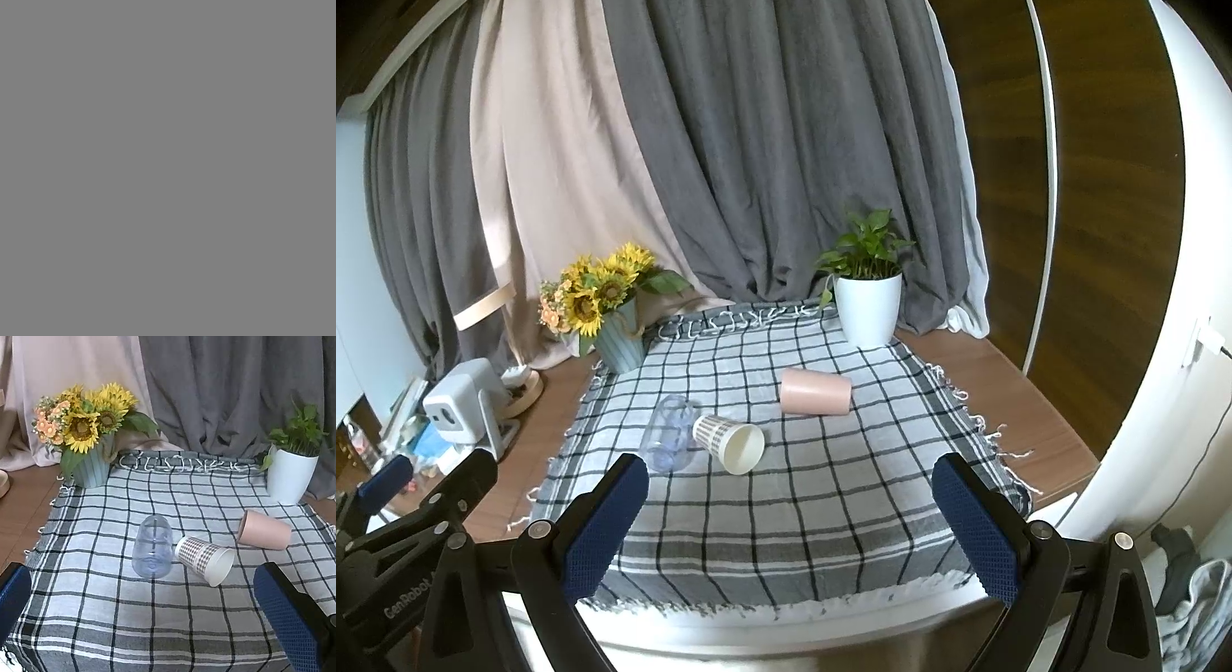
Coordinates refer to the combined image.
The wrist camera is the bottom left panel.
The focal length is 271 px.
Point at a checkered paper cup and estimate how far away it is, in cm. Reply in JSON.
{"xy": [204, 559], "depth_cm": 43.6}
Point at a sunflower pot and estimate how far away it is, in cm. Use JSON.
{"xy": [88, 444], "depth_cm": 58.5}
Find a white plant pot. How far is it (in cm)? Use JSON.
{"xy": [292, 470], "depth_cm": 62.1}
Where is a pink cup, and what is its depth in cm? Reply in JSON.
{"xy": [263, 530], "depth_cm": 50.0}
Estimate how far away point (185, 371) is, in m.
0.68
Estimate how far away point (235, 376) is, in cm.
67.3
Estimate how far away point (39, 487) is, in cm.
74.9
